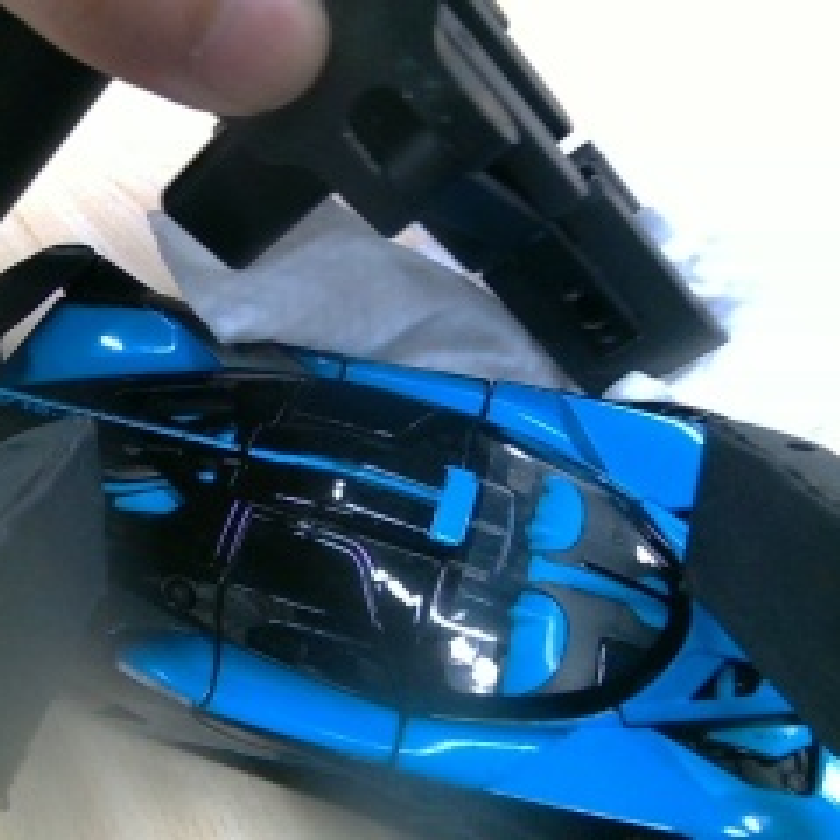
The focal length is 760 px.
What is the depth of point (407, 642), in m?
0.098
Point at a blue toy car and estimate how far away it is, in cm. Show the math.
Pixel: (397, 603)
Endpoints: (326, 759), (429, 374)
Size in pixels = sqrt((429 - 326)^2 + (759 - 374)^2) = 399 px
Physical size ≈ 5.7 cm
Depth = focal length * physical size / size in pixels = 760 * 5.7 / 399 = 10.9 cm
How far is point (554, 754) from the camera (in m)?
0.094
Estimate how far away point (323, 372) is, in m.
0.122
